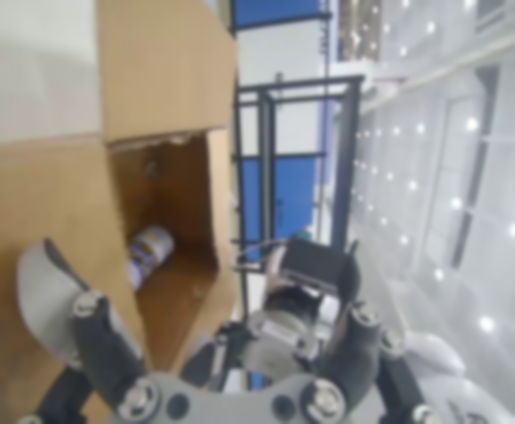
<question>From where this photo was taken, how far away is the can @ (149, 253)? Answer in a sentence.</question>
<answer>It's 0.36 metres away.</answer>
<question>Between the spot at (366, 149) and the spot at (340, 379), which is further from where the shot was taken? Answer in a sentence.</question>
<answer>The spot at (366, 149) is the farther one.</answer>
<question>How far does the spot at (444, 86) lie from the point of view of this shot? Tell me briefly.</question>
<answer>Looks like 4.45 metres.</answer>
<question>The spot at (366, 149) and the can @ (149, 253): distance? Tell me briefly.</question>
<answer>Around 6.51 metres.</answer>
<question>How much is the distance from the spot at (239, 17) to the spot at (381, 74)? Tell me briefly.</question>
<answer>Roughly 2.85 metres.</answer>
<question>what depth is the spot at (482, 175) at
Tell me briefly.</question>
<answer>3.84 metres, roughly.</answer>
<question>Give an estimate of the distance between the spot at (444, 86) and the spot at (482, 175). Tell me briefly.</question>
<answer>roughly 1.70 metres</answer>
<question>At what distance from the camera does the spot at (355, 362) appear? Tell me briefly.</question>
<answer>Roughly 0.07 metres from the viewpoint.</answer>
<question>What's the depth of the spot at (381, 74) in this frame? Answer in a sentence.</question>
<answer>It's about 4.51 metres away.</answer>
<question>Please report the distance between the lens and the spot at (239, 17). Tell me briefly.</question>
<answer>Approximately 2.84 metres.</answer>
